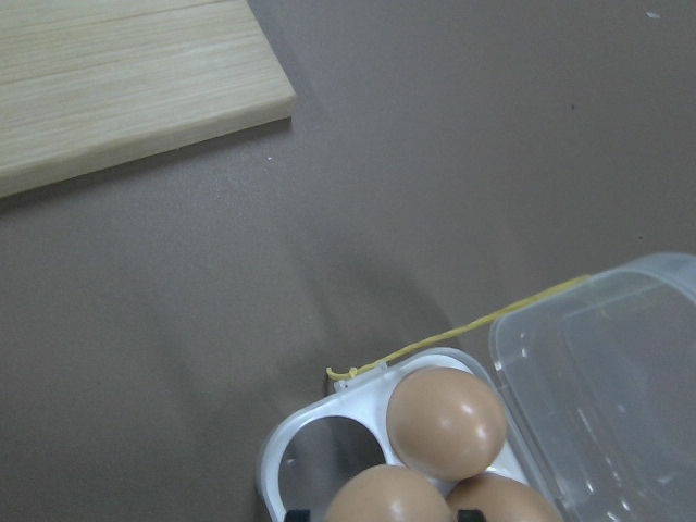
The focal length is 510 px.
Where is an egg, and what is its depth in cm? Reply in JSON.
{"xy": [446, 415], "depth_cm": 18.2}
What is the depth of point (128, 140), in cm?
22.1
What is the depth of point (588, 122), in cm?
33.6
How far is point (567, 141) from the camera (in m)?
0.32
